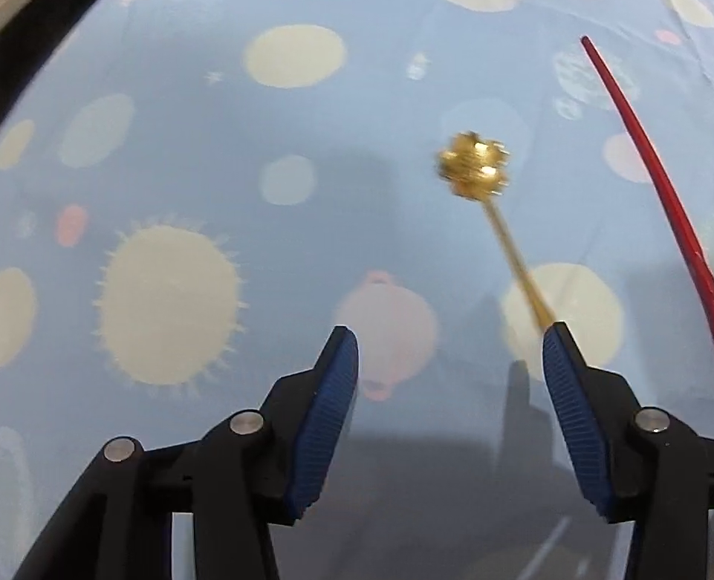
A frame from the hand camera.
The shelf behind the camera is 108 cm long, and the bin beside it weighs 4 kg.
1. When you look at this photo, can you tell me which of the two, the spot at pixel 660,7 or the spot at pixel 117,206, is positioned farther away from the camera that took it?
the spot at pixel 660,7
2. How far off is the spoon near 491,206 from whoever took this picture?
about 17.1 cm
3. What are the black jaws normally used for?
gripping and picking things up
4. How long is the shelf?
The shelf is 108 cm long.
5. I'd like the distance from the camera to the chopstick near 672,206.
about 16.4 cm
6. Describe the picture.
Black gripper jaws with blue pads reach over a light blue patterned cloth, where a shiny gold utensil with a flower-like head and a thin red stick can be seen.
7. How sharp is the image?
The image is somewhat soft, with slight blur on the gold utensil's head.
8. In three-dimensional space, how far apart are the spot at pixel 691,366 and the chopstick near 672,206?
about 7.4 cm
